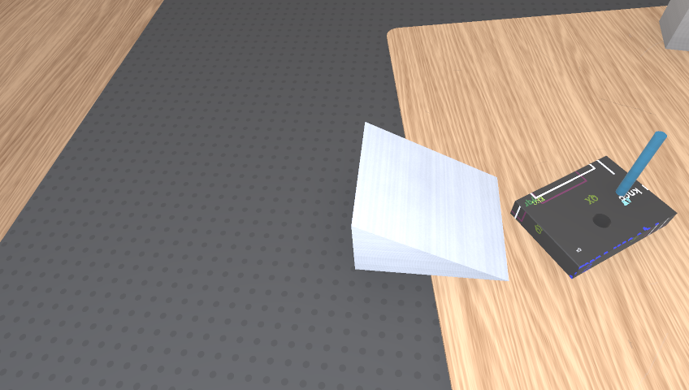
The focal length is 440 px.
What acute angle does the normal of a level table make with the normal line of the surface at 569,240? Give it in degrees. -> 0°
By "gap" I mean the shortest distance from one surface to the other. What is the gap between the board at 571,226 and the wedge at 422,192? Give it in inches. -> 0.2 inches
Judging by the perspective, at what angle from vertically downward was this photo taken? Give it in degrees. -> 38°
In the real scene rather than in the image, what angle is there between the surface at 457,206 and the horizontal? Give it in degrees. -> 28°
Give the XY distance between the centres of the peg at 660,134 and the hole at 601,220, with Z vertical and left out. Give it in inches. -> 1.0 inches
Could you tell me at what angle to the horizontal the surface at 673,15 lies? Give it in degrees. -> 90°
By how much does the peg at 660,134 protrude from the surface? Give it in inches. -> 1.9 inches
